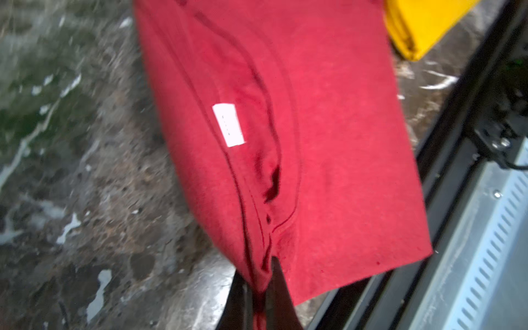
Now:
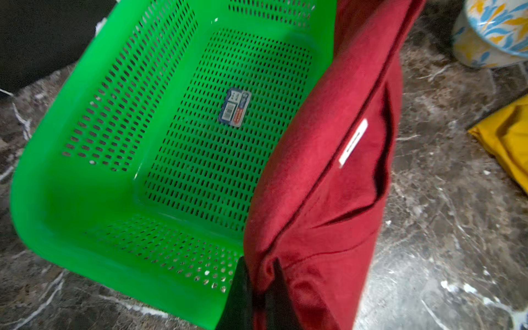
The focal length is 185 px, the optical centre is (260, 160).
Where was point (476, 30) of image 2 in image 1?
out of view
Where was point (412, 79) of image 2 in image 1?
out of view
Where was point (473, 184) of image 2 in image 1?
out of view
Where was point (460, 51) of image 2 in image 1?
out of view
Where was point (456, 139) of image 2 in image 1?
out of view
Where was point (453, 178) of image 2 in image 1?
out of view
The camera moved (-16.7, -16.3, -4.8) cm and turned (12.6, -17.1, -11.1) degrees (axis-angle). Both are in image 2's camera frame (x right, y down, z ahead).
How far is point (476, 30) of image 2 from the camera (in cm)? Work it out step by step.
Match in image 1: out of view, so can't triangulate
Depth ≈ 24.0 cm
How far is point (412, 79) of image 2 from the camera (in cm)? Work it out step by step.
Match in image 1: out of view, so can't triangulate
Depth ≈ 28.7 cm
